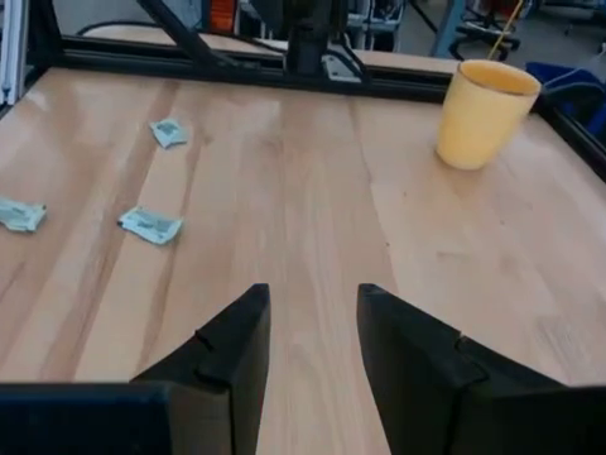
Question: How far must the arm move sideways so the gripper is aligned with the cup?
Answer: Right 21.1 centimeters.

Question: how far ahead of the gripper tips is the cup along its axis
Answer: 33.8 centimeters.

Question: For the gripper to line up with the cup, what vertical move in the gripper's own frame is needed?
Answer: Up 4.2 centimeters.

